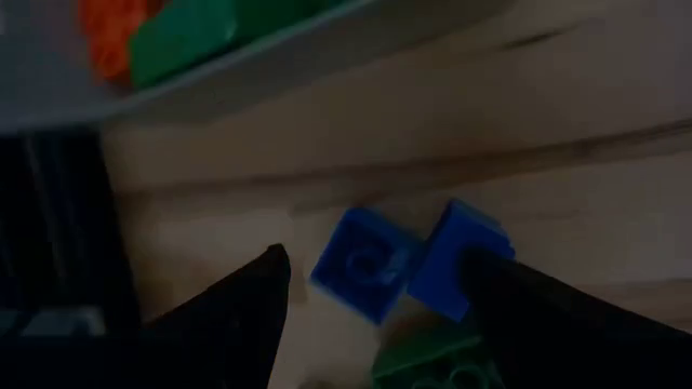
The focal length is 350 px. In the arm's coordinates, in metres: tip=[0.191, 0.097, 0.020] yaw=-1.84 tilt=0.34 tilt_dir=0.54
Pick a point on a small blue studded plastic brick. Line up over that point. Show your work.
Small blue studded plastic brick: at (371, 254)
Going straight down, the gripper lands at: (382, 255)
Gap right in the image: about -0.003 m
Gap up in the image: about 0.000 m
Image right, in the arm's axes = (cos(yaw), sin(yaw)) = (cos(-1.84), sin(-1.84)) = (-0.266, -0.964)
Image up, in the arm's axes = (-sin(yaw), cos(yaw)) = (0.964, -0.266)
Move = gap right * image right + gap up * image up = -0.003 * (-0.266, -0.964) + 0.000 * (0.964, -0.266) = (0.001, 0.003) m
New position = tip + move = (0.191, 0.097) + (0.001, 0.003) = (0.192, 0.100) m
Distance to move = sqrt(0.001^2 + 0.003^2) = 0.003 m
Lined up already (within 0.02 m)? 0.003 < 0.02, so yes
